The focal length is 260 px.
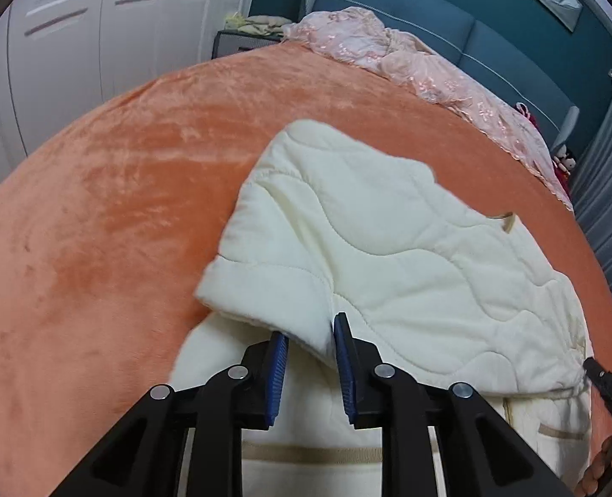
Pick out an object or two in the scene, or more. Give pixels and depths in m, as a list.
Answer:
- orange plush bedspread [96,216]: 0.173 m
- cream quilted jacket [394,251]: 0.179 m

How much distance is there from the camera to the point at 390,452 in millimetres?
45

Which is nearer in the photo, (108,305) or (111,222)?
(108,305)

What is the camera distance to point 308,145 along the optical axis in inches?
8.44

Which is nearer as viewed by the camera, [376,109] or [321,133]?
[321,133]

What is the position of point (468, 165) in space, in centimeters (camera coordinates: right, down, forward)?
(36.7, -19.2, 49.4)

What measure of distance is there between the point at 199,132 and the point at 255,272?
245 mm

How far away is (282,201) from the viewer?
17.7cm

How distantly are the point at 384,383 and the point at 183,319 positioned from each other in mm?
132

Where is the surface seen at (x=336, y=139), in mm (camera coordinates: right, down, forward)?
(28, -99, 223)

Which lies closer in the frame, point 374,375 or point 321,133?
point 374,375

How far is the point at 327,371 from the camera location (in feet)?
0.436

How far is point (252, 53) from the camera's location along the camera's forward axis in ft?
2.079

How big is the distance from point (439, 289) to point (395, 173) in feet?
0.349

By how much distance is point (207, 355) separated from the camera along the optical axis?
4.84 inches

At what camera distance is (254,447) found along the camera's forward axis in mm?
101

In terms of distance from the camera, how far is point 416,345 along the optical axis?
0.466 feet

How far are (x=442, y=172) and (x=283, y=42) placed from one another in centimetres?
115.2
